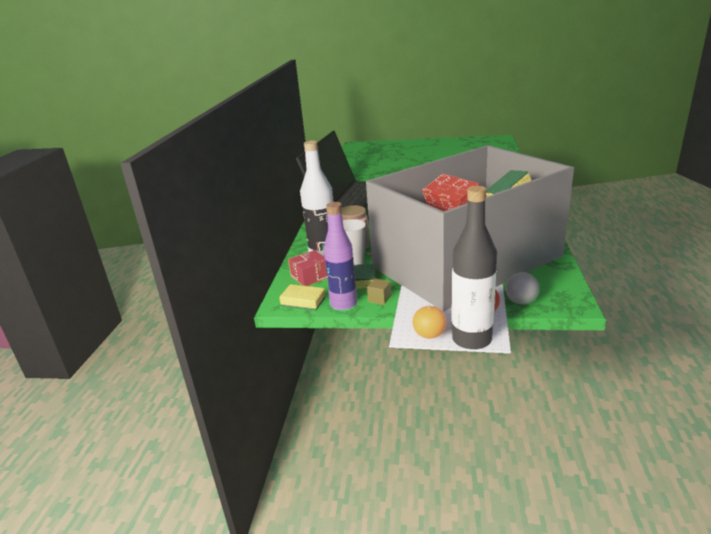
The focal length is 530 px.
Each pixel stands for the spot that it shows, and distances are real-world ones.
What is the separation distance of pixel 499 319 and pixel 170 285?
27.43 inches

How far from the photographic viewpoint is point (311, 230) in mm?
1291

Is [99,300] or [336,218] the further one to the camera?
[99,300]

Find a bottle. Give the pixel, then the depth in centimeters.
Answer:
(315, 199), 124.9 centimeters

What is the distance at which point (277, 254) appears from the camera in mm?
1931

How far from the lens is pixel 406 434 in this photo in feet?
6.24

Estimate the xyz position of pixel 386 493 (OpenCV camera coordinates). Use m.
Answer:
(0.098, 0.723, 1.690)

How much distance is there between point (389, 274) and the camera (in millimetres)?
1238

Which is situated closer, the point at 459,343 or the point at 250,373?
the point at 459,343

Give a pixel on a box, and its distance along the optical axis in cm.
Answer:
(308,268), 122.6 cm

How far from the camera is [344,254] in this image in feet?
3.55

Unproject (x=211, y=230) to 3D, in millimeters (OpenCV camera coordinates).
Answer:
(-369, -92, 1358)

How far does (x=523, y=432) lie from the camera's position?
187.0 centimetres

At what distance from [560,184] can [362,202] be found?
2.134ft

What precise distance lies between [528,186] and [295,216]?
124.2cm

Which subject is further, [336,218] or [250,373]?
[250,373]

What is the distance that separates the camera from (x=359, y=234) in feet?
4.07

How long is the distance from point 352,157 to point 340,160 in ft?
1.20

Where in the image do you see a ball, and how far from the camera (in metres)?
[523,288], 1.067 metres

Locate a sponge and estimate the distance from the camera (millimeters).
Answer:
[302,297], 1148 millimeters

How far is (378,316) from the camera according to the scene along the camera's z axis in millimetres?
1109
